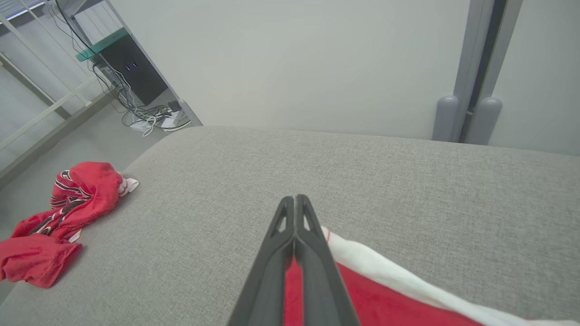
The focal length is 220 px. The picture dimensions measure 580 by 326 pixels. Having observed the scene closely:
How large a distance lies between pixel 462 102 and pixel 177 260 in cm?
57.2

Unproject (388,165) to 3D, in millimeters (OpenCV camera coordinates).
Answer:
(103, -16, 235)

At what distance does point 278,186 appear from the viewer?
25.7 cm

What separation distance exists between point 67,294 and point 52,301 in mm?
25

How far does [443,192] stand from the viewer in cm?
19.4

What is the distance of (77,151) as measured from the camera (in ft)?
5.17

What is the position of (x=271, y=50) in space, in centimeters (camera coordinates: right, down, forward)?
(-4.9, -33.2, 56.0)

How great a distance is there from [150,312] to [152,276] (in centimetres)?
3.6

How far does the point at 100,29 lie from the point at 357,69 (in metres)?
2.27

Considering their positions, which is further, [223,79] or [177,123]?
[177,123]

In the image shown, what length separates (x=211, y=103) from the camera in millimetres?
866

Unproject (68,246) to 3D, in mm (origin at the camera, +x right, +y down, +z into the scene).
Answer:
(-289, 84, 279)

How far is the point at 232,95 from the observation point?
0.77 meters

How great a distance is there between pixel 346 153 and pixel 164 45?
2.597 ft

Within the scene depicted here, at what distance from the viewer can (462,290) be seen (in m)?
0.14

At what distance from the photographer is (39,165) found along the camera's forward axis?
167.3 cm

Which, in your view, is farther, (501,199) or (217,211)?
(217,211)

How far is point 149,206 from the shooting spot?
0.31 meters

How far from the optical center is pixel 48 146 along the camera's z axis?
1807 mm

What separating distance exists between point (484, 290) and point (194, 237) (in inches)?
9.87

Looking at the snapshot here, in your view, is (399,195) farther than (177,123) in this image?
No

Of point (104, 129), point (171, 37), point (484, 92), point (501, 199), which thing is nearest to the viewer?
point (501, 199)

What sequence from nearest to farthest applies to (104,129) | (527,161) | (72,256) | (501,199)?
(501,199) → (527,161) → (72,256) → (104,129)
